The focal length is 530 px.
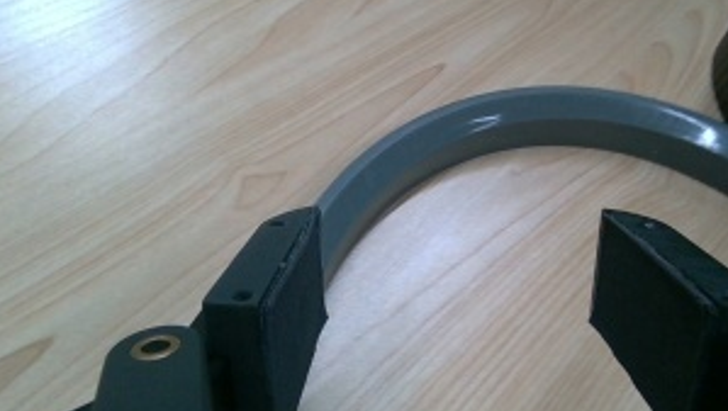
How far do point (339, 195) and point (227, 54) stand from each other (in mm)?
90

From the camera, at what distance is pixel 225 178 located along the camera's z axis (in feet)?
0.611

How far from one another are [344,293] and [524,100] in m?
0.101

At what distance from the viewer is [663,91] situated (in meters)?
0.246

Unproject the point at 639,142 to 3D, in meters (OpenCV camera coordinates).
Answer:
(0.115, -0.027, 0.212)

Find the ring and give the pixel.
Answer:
(578, 130)

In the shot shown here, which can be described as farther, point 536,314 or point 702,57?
point 702,57

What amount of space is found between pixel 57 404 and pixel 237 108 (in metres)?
0.113

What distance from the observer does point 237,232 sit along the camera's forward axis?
0.175 metres

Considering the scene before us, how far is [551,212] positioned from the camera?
0.196m

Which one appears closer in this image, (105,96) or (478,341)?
(478,341)

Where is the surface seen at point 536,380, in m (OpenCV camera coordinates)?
(0.054, 0.055, 0.158)

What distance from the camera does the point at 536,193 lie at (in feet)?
0.655

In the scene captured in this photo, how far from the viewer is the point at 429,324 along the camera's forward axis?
0.542ft

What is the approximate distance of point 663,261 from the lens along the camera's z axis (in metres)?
0.076

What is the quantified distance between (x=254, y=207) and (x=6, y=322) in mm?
74

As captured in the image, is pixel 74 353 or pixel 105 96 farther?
pixel 105 96

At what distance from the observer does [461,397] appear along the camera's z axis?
0.153 metres
